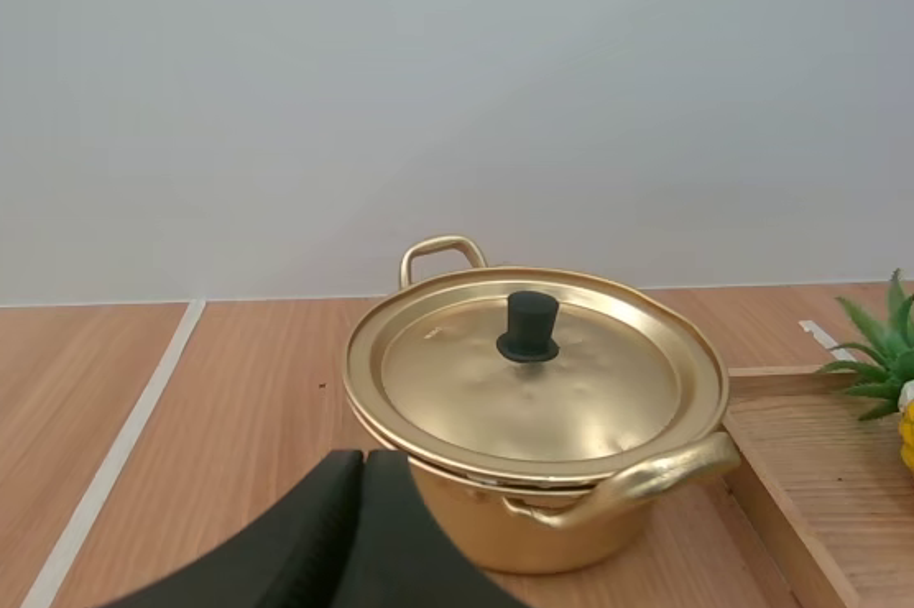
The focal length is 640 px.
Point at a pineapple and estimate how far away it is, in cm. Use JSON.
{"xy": [908, 377], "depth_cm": 31.5}
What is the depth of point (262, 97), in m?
0.422
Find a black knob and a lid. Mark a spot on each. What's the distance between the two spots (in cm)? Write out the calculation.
Black knob: at (528, 340), depth ≈ 28.2 cm
Lid: at (507, 373), depth ≈ 27.7 cm
Gap in the image plane ≈ 1.7 cm
Depth gap = 28.2 - 27.7 = 0.5 cm
Straight-line distance = √(gap in the image plane² + depth gap²) = √(1.7² + 0.5²) = 1.8 cm
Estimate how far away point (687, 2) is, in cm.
40.6
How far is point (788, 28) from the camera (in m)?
0.417
